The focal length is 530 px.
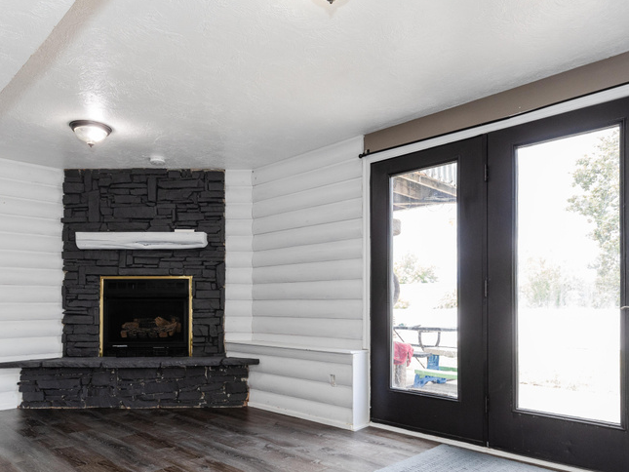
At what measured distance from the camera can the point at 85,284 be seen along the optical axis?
5544 mm

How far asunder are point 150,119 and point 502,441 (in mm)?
3449

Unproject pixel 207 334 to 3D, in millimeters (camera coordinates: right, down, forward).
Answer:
(-1115, 1032, 5468)

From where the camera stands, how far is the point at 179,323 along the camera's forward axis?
5547mm

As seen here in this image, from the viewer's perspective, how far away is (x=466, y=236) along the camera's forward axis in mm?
3785

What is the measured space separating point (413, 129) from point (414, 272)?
3.74ft

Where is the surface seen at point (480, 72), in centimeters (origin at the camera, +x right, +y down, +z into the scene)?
(104, -102, 334)

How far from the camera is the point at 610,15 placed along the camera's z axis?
2.65 metres

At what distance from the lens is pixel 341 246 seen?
471 cm

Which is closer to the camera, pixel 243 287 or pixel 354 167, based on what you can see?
pixel 354 167

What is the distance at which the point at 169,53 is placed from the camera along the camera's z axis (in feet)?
9.88

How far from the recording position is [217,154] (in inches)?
202

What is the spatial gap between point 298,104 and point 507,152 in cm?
150

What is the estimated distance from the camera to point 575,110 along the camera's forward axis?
10.7ft

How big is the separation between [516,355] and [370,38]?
2173 millimetres

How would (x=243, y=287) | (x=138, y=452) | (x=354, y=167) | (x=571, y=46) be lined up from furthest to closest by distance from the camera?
(x=243, y=287)
(x=354, y=167)
(x=138, y=452)
(x=571, y=46)

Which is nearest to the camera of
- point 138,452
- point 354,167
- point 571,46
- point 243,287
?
point 571,46

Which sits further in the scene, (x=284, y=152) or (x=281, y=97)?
(x=284, y=152)

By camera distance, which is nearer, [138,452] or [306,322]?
[138,452]

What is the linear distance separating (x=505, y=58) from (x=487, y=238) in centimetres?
118

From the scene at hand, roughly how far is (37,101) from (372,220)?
2.67 metres

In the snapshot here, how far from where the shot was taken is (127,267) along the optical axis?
18.2ft

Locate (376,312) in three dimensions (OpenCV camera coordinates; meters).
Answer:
(0.52, 0.64, 4.39)
